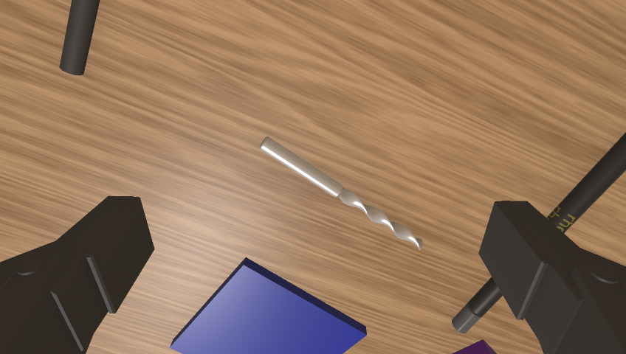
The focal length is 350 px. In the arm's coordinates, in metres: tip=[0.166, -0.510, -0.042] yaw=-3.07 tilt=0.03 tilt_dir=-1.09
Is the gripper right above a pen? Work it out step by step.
Pen: pixel (559, 218)
Going straight down, the gripper lands at: (318, 160)
Error right in the picture ≈ 0.093 m
Error up in the picture ≈ -0.020 m
Picture right, in the arm's axes = (cos(yaw), sin(yaw)) = (cos(-3.07), sin(-3.07)) = (-0.997, -0.072)
Picture up, in the arm's axes = (-sin(yaw), cos(yaw)) = (0.072, -0.997)
Move = error right × picture right + error up × picture up = 0.093 × (-0.997, -0.072) + (-0.020) × (0.072, -0.997) = (-0.094, 0.013) m
Goal = tip + move = (0.166, -0.510) + (-0.094, 0.013) = (0.072, -0.497) m
Distance to move = √((-0.094)² + 0.013²) = 0.095 m
Lined up (within 0.02 m)? 0.095 ≥ 0.02, so no
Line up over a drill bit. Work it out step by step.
Drill bit: pixel (334, 188)
Going straight down, the gripper lands at: (318, 160)
Error right in the picture ≈ 0.005 m
Error up in the picture ≈ -0.008 m
Picture right, in the arm's axes = (cos(yaw), sin(yaw)) = (cos(-3.07), sin(-3.07)) = (-0.997, -0.072)
Picture up, in the arm's axes = (-sin(yaw), cos(yaw)) = (0.072, -0.997)
Move = error right × picture right + error up × picture up = 0.005 × (-0.997, -0.072) + (-0.008) × (0.072, -0.997) = (-0.006, 0.008) m
Goal = tip + move = (0.166, -0.510) + (-0.006, 0.008) = (0.160, -0.502) m
Distance to move = √((-0.006)² + 0.008²) = 0.010 m
Lined up before the move (within 0.02 m)? 0.010 < 0.02, so yes
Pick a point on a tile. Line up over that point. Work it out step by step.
Tile: pixel (266, 319)
Going straight down, the gripper lands at: (318, 160)
Error right in the picture ≈ -0.024 m
Error up in the picture ≈ -0.081 m
Picture right, in the arm's axes = (cos(yaw), sin(yaw)) = (cos(-3.07), sin(-3.07)) = (-0.997, -0.072)
Picture up, in the arm's axes = (-sin(yaw), cos(yaw)) = (0.072, -0.997)
Move = error right × picture right + error up × picture up = -0.024 × (-0.997, -0.072) + (-0.081) × (0.072, -0.997) = (0.018, 0.082) m
Goal = tip + move = (0.166, -0.510) + (0.018, 0.082) = (0.184, -0.428) m
Distance to move = √(0.018² + 0.082²) = 0.084 m
Lined up before the move (within 0.02 m)? 0.084 ≥ 0.02, so no
